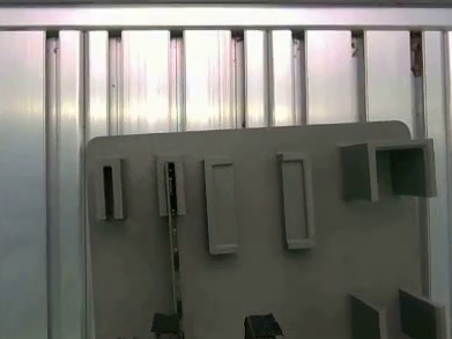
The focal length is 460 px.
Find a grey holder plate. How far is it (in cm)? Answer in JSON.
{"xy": [299, 231], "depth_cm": 27.9}
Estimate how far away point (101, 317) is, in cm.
28.1
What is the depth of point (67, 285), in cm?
28.9
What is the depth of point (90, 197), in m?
0.280
